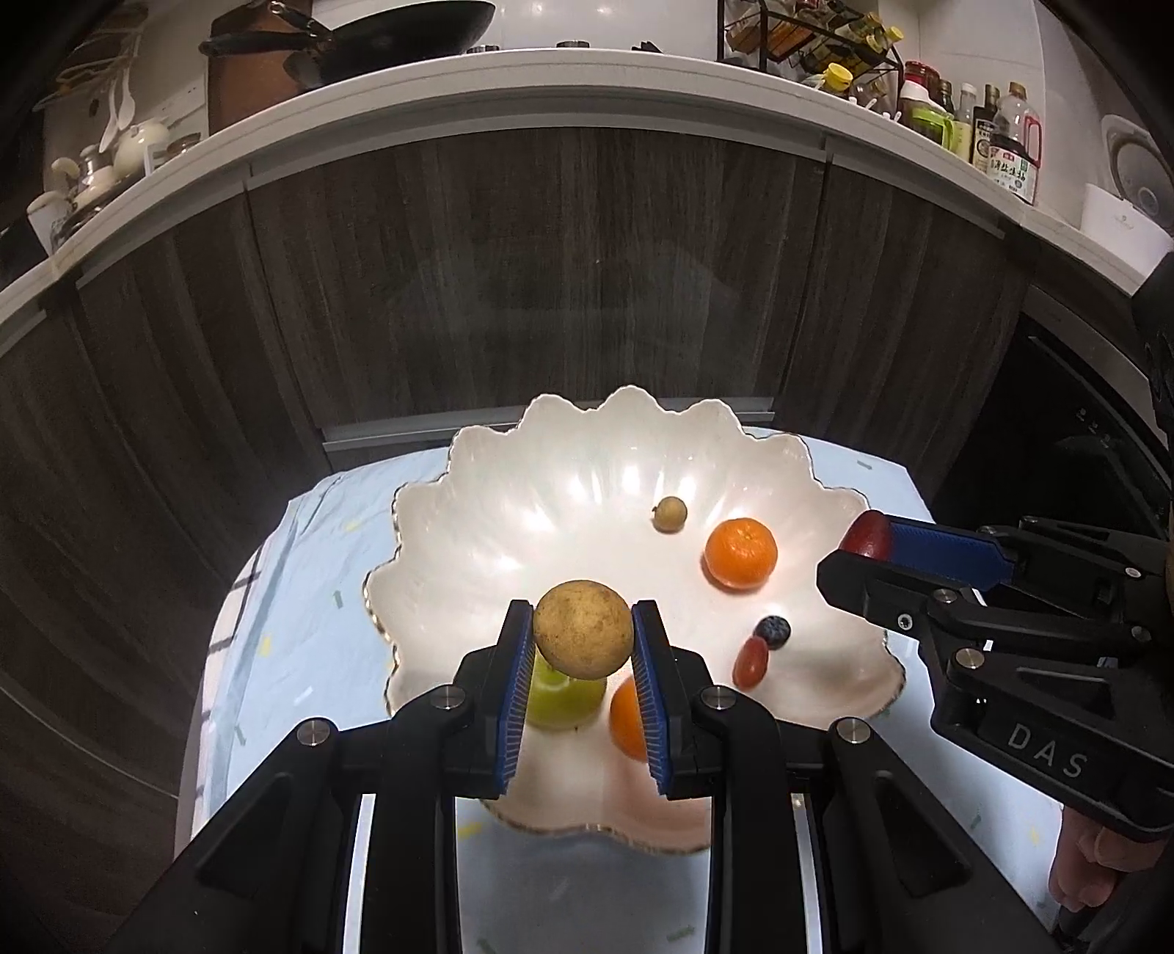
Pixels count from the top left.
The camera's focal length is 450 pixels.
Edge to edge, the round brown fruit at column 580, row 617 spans 25 millimeters.
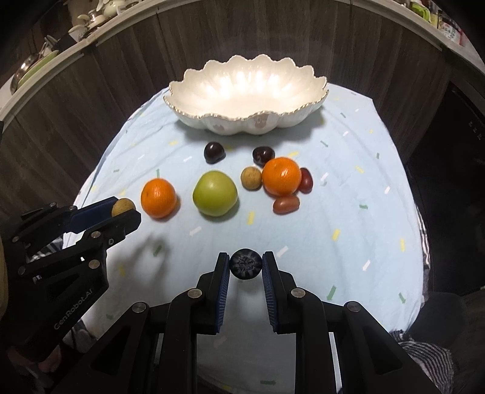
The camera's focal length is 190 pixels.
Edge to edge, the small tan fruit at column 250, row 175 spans 24 millimeters.
